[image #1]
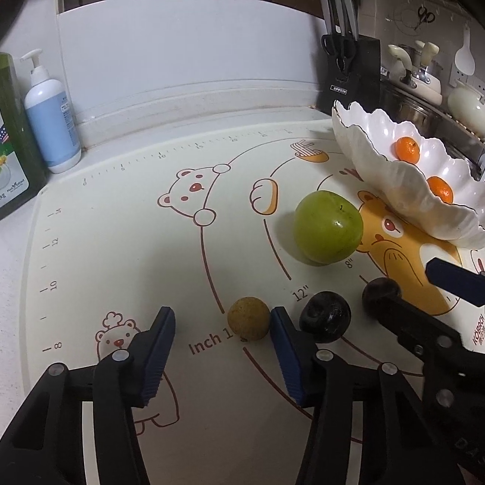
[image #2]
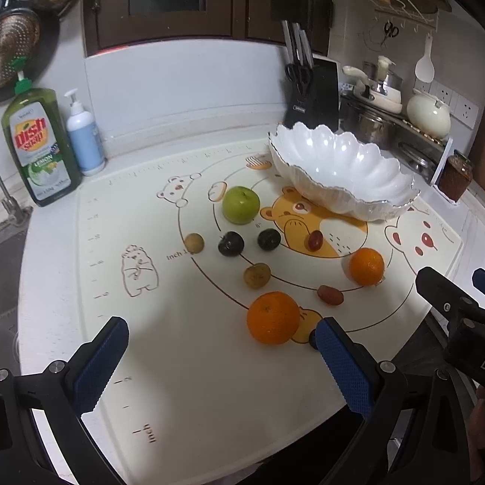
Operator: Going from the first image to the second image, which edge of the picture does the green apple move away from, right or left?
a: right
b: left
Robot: a
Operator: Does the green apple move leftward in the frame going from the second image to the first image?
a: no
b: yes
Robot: a
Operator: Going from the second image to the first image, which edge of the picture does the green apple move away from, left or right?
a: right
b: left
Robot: b
